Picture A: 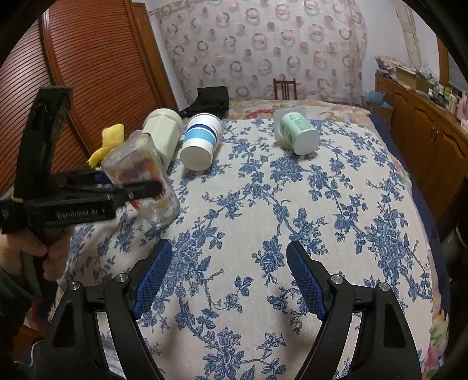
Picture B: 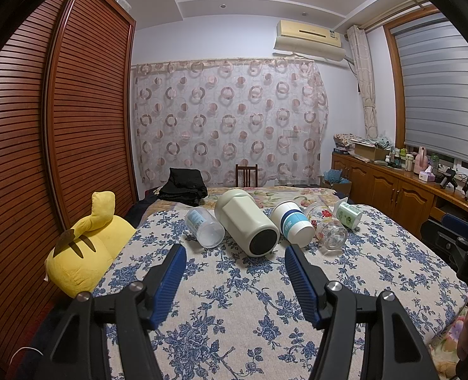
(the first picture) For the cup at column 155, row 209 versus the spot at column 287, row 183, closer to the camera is the cup at column 155, row 209.
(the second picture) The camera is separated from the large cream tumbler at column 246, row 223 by 32 centimetres.
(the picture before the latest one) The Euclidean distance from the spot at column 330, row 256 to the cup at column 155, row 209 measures 19 centimetres.
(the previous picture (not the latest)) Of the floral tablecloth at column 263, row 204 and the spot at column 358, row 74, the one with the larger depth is the spot at column 358, row 74.
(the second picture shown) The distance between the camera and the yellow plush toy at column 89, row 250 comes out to 46 centimetres.
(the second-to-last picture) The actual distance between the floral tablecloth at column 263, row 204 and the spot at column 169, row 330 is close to 17 centimetres.
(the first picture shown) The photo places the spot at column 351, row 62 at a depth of 113 centimetres.
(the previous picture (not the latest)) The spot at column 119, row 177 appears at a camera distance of 15 centimetres.
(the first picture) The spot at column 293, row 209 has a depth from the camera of 19 centimetres.
